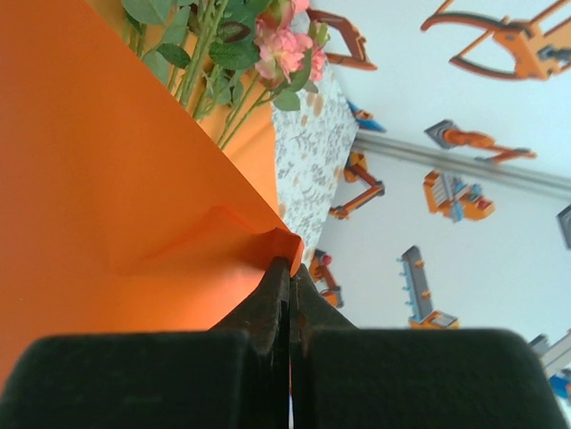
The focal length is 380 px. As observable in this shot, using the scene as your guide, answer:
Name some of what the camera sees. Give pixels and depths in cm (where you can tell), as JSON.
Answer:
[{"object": "flowers", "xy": [234, 41], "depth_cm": 30.0}, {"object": "pinched paper", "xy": [98, 180]}]

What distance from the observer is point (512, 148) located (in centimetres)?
74.0

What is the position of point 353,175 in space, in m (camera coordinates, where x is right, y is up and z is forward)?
(0.176, 0.100, 0.972)

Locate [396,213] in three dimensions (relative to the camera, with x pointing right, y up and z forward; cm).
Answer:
(27.1, 0.3, 91.5)

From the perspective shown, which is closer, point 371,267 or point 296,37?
point 296,37

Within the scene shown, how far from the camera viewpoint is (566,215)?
2.591ft

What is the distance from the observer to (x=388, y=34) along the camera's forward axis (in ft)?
1.781

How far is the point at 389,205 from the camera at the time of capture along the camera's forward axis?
925mm

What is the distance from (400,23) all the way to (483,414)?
1.876 ft

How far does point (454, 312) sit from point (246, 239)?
81.0 centimetres

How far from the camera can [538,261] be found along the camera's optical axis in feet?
2.595

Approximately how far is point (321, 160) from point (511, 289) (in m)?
0.497

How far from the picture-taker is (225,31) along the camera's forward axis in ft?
0.958

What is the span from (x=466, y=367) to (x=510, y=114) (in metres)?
0.723

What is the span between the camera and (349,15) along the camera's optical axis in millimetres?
531

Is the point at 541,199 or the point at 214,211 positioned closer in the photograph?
the point at 214,211

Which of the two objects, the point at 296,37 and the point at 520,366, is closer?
the point at 520,366

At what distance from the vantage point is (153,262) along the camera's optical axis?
15.4 centimetres
